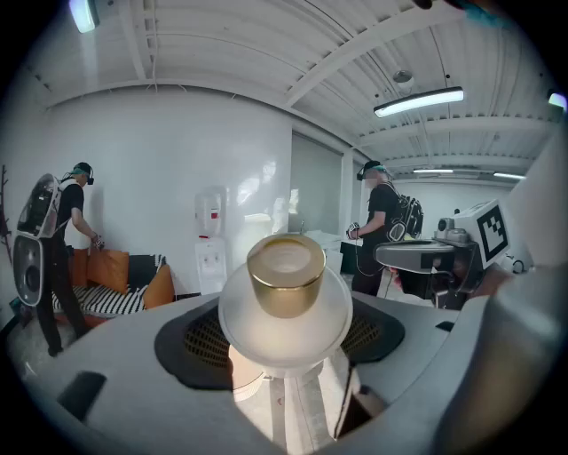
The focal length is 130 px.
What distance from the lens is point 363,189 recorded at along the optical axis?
347.1 cm

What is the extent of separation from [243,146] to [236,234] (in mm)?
1149

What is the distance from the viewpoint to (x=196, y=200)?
1.19 meters

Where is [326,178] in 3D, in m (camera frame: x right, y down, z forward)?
(0.875, -0.978, 2.608)

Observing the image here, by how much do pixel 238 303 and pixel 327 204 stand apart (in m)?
2.83

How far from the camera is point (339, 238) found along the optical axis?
205.4 cm

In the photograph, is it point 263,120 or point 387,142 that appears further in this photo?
point 387,142

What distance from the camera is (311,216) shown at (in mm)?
2494

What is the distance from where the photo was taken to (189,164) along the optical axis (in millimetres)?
1269

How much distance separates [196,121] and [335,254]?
8.746ft

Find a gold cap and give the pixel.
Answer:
(285,275)

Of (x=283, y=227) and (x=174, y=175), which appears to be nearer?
(x=174, y=175)

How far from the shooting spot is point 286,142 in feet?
6.13

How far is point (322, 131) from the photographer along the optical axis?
7.171 feet

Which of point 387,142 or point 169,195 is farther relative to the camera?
point 387,142

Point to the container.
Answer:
[285,323]

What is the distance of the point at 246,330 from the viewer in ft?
0.21

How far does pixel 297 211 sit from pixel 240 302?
2.26 m

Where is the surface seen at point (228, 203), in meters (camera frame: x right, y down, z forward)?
(-0.677, -0.268, 1.574)
